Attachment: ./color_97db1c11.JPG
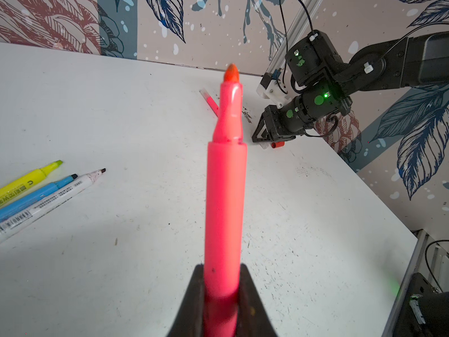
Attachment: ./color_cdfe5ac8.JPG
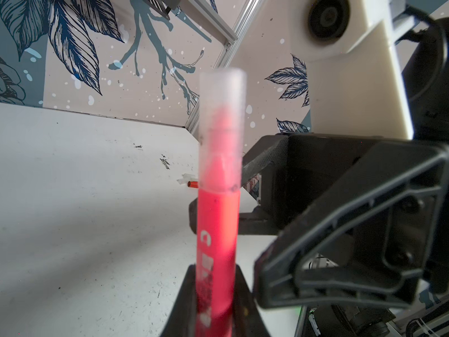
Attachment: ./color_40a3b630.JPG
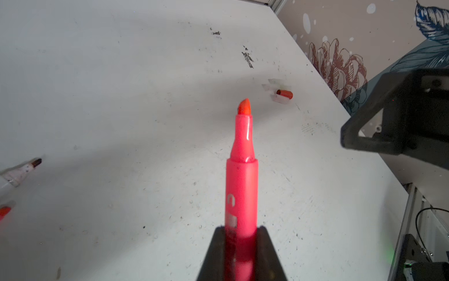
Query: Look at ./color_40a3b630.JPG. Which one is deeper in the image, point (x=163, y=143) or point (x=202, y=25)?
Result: Point (x=202, y=25)
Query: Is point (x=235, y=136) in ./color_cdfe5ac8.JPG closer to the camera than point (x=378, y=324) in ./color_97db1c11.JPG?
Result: Yes
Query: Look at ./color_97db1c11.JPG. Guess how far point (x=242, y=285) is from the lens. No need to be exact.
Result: 72 mm
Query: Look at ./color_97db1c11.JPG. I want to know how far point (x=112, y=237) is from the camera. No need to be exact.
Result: 233 mm
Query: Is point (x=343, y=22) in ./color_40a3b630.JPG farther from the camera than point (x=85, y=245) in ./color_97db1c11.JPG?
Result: Yes
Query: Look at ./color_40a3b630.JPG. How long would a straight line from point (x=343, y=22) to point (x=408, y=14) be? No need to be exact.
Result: 158 mm
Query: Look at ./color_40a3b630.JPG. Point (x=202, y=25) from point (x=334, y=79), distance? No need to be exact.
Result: 476 mm
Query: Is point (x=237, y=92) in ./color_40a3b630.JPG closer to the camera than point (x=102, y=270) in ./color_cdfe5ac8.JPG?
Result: No
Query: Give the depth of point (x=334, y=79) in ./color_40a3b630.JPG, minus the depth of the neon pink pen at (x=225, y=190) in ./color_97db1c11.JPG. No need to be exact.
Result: 568 mm
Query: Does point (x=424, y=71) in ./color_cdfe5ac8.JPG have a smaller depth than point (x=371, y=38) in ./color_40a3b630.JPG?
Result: Yes
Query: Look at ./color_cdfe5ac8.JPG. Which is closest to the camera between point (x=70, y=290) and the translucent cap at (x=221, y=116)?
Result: The translucent cap at (x=221, y=116)
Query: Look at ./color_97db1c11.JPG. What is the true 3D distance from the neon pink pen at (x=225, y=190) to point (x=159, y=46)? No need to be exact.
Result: 607 mm
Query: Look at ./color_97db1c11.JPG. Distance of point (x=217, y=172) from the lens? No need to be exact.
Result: 65 mm
